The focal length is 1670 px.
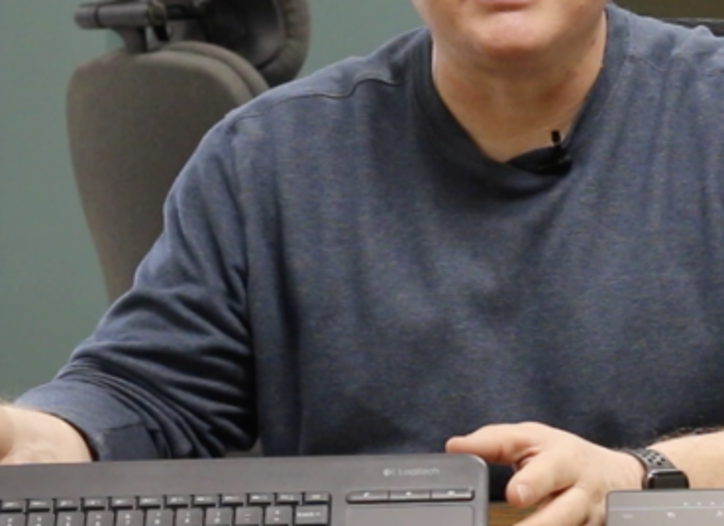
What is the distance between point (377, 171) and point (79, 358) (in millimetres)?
318

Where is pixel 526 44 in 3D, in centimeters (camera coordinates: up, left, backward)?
(19, -15, -146)

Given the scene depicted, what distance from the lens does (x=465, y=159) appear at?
4.99 ft

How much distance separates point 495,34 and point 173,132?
2.59 feet

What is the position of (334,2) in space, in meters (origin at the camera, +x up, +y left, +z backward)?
(0.62, 0.07, -3.93)

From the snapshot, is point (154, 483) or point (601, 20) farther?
point (601, 20)

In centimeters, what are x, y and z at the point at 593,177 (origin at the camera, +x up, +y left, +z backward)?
(8, -21, -150)

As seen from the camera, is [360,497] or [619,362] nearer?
[360,497]

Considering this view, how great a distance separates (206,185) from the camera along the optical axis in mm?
1583

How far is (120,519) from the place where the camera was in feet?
3.58

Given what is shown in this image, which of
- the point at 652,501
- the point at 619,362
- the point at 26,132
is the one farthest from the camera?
the point at 26,132

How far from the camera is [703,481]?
1.18 meters

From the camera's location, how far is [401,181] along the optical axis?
1543 millimetres

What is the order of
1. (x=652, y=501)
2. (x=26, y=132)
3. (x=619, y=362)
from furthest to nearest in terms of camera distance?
(x=26, y=132)
(x=619, y=362)
(x=652, y=501)

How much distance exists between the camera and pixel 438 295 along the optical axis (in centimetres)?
150

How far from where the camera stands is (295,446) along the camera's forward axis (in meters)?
1.58

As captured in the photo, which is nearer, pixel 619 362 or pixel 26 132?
pixel 619 362

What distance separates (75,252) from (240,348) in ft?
7.32

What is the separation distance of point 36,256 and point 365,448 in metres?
2.32

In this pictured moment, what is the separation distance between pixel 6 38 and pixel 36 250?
0.47 metres

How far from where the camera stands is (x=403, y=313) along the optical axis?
1501mm

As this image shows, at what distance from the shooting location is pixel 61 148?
146 inches

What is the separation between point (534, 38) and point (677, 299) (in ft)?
0.87
